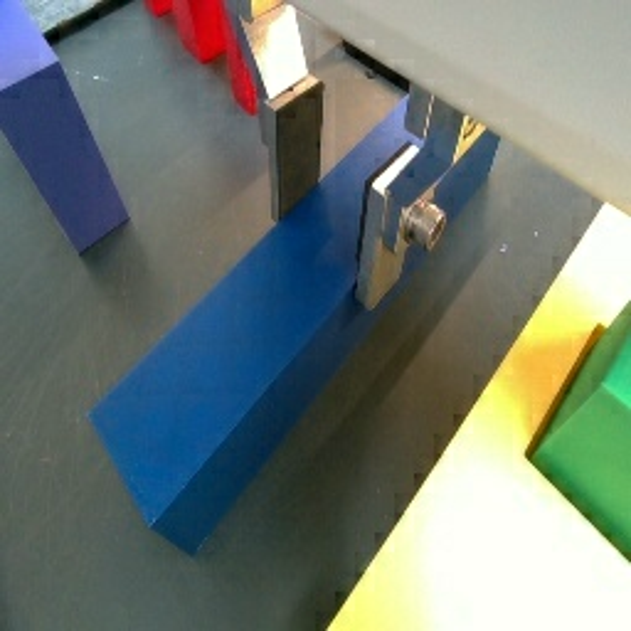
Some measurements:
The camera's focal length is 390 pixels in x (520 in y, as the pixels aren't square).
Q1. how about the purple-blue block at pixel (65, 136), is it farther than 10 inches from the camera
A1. No.

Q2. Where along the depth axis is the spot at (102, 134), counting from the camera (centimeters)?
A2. 24.2 centimeters.

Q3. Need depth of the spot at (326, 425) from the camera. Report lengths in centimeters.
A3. 15.4 centimeters.

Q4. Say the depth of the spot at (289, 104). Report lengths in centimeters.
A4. 14.3 centimeters.

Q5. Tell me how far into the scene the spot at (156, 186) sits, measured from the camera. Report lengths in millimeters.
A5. 218 millimeters.

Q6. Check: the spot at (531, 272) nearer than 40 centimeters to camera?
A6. Yes.

